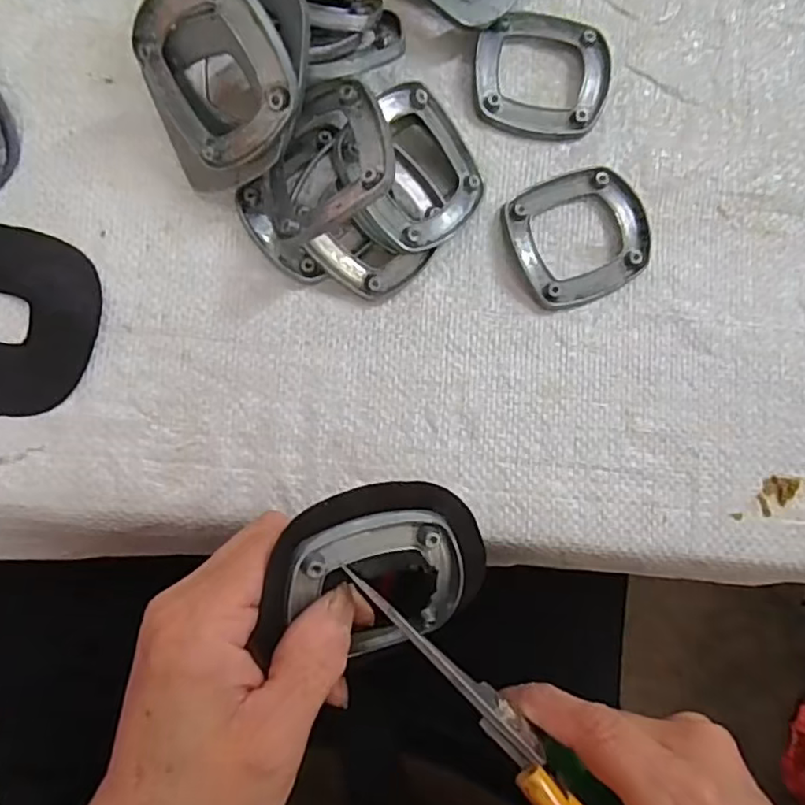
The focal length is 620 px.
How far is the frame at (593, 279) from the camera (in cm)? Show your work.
Opposite edges: (515, 264), (643, 208)
Actual size ~ 6.2 cm
Size in the image = sqrt((643 - 515)**2 + (264 - 208)**2) = 140 px
Distance from the camera = focal length * actual size / size in the image = 620 * 6.2 / 140 = 27.5 cm
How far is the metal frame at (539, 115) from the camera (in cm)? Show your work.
Opposite edges: (473, 76), (611, 76)
Actual size ~ 6.2 cm
Size in the image = 611 - 473 = 138 px
Distance from the camera = focal length * actual size / size in the image = 620 * 6.2 / 138 = 27.9 cm
